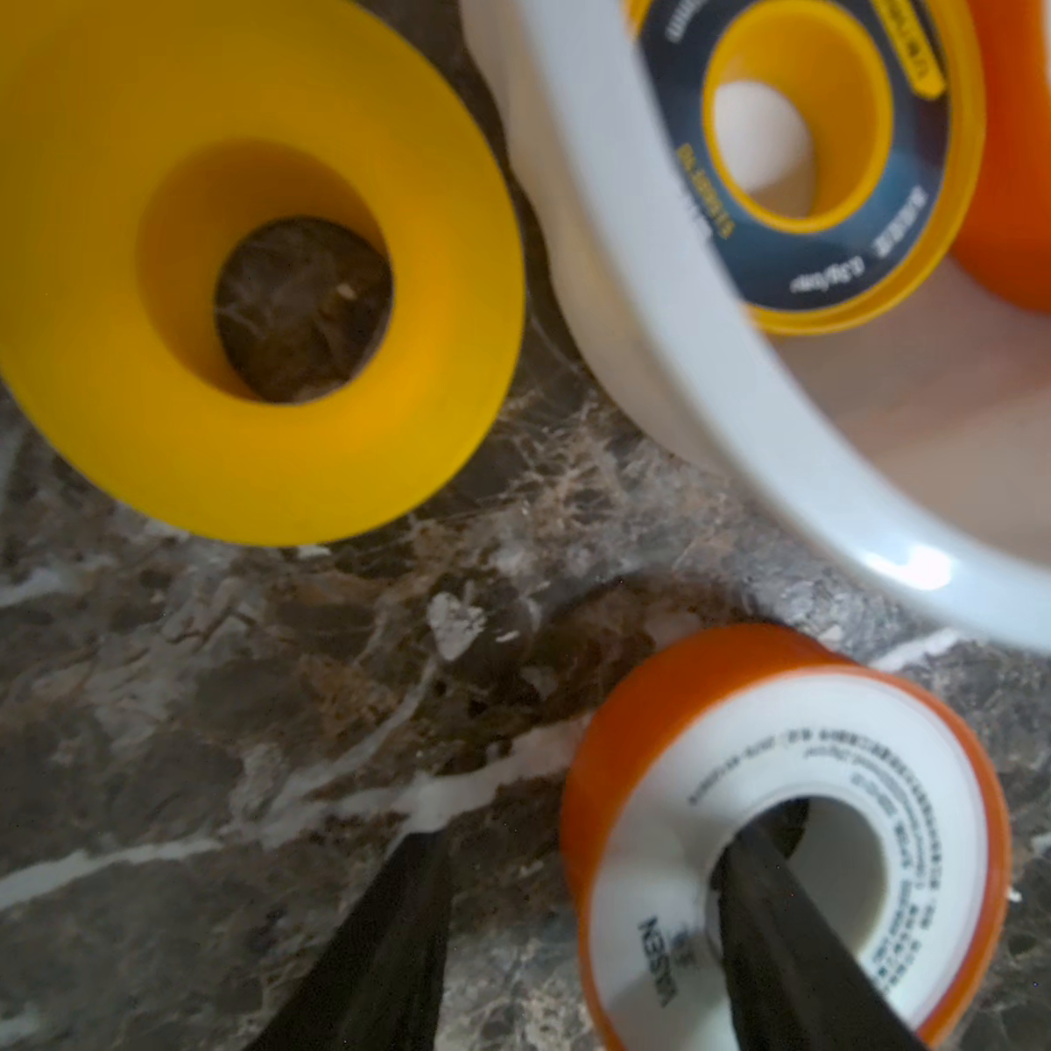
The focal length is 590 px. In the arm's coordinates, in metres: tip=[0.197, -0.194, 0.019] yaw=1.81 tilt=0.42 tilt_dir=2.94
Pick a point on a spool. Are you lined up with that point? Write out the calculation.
Spool: pixel (747, 724)
Spot straight below the gripper: (581, 858)
Error right in the image ≈ 0.023 m
Error up in the image ≈ 0.023 m
Image right, in the arm's axes = (cos(yaw), sin(yaw)) = (cos(1.81), sin(1.81)) = (-0.237, 0.972)
Image up, in the arm's axes = (-sin(yaw), cos(yaw)) = (-0.972, -0.237)
Move = error right * image right + error up * image up = 0.023 * (-0.237, 0.972) + 0.023 * (-0.972, -0.237) = (-0.028, 0.017) m
Goal = tip + move = (0.197, -0.194) + (-0.028, 0.017) = (0.169, -0.177) m
Distance to move = sqrt((-0.028)^2 + 0.017^2) = 0.033 m
Lined up (within 0.02 m)? 0.033 >= 0.02, so no
